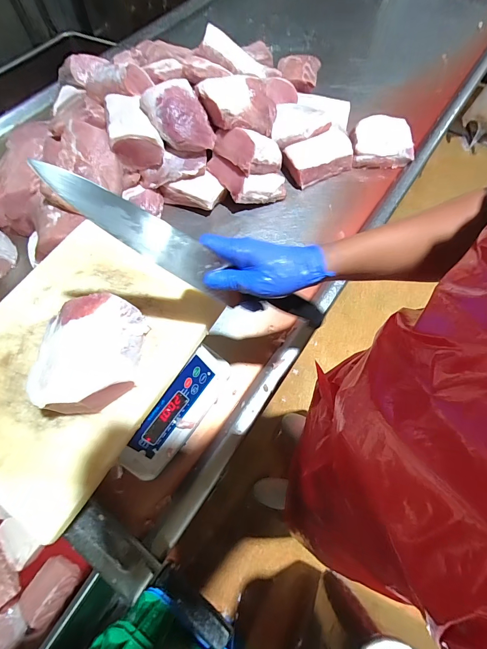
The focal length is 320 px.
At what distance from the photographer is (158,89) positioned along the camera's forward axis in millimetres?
678

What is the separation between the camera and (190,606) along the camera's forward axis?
16.17 inches

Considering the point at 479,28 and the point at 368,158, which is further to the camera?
the point at 479,28

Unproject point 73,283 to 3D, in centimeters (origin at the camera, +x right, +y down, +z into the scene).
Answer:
(-27.1, -6.5, 50.3)

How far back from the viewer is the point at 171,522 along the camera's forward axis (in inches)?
19.40

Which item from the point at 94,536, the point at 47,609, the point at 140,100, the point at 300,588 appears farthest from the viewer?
the point at 300,588

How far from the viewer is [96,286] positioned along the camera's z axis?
1.631 ft

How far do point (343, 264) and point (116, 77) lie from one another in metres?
0.73

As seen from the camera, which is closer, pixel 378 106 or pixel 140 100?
pixel 140 100

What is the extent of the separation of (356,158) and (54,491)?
95.0 centimetres

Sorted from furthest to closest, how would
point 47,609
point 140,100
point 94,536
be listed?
point 47,609 > point 140,100 > point 94,536

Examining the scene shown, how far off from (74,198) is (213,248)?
0.14 m

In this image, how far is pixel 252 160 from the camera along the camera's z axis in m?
0.70

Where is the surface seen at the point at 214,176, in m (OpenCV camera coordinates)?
(-0.071, -0.363, 0.773)

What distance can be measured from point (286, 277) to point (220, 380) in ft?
1.03

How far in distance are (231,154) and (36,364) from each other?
0.60 metres

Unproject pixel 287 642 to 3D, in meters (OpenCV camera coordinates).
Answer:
(0.148, 1.080, 1.072)

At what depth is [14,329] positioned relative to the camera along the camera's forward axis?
1.559 feet

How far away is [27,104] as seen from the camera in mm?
1049

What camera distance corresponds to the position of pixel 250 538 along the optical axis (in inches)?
46.91

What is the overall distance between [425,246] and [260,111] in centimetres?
58.8

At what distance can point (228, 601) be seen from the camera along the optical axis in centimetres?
112.3

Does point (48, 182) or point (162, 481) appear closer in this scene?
point (48, 182)
